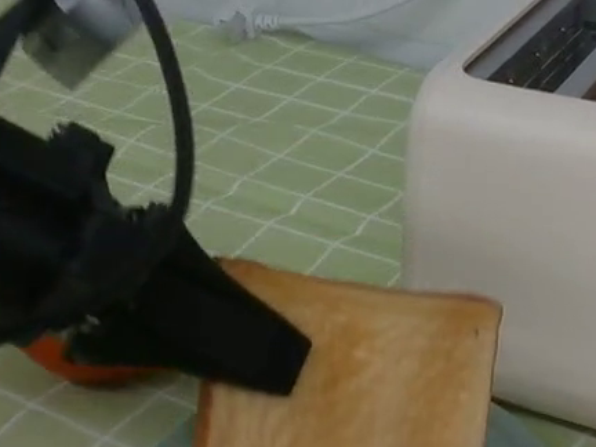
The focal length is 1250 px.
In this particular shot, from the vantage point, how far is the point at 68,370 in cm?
62.5

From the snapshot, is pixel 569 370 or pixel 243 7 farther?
pixel 243 7

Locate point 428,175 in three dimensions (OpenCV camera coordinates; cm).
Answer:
(5.6, -2.0, 53.7)

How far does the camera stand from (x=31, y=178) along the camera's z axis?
0.39 m

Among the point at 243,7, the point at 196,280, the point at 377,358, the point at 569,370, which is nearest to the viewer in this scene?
the point at 196,280

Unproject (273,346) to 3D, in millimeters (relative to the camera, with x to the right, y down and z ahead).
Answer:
(-8, 42, 423)

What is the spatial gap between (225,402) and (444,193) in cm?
15.7

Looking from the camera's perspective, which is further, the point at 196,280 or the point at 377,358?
the point at 377,358

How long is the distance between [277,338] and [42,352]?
9.18 inches

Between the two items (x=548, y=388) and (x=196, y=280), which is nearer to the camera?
(x=196, y=280)

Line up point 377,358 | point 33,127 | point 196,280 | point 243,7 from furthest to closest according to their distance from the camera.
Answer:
point 243,7 > point 33,127 > point 377,358 > point 196,280

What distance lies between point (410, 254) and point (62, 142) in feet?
0.68

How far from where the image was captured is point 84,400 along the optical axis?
2.057ft

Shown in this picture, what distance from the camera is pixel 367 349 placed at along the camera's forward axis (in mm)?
443

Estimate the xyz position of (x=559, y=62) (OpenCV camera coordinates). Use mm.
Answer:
(121, -74, 579)

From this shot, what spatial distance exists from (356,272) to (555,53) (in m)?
0.19

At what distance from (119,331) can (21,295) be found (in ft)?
0.12

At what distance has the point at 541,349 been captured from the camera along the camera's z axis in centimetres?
54.3

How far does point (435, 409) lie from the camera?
0.45 meters

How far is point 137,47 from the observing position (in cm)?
104.7

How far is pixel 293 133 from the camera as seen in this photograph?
0.89 m

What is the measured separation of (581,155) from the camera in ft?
1.62

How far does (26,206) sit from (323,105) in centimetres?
55.4
